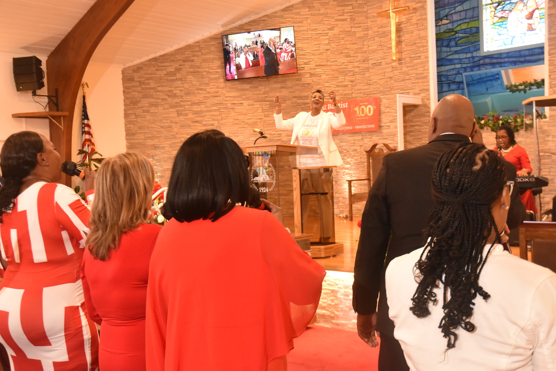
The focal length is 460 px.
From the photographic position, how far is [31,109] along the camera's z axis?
8539mm

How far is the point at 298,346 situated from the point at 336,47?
25.9 feet

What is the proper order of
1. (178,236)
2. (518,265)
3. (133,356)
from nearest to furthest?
(518,265)
(178,236)
(133,356)

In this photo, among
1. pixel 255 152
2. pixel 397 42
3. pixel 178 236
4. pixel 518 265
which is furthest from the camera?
pixel 397 42

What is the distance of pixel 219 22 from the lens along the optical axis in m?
10.1

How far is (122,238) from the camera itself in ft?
5.46

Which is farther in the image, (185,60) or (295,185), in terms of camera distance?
(185,60)

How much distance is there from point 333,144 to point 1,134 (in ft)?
20.1

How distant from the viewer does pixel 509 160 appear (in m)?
6.12

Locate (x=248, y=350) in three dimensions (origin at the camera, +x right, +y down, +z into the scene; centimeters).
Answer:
(-8, 46, 128)

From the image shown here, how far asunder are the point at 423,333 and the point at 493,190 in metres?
0.36

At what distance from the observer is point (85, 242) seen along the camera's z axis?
1707 millimetres

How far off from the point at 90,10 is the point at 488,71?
25.2 ft

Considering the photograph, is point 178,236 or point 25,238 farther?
point 25,238

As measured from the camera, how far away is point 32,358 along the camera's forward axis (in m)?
1.86

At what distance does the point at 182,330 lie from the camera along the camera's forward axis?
129 centimetres

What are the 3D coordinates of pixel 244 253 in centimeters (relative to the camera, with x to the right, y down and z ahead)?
(-9, 19, 129)

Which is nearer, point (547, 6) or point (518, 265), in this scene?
point (518, 265)

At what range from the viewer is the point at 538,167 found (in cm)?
545

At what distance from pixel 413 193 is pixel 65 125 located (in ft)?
27.4

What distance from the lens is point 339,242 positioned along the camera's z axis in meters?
5.99

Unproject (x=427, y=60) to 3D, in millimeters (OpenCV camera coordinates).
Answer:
(3056, -2556, 9328)

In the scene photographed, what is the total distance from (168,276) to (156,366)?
29 cm
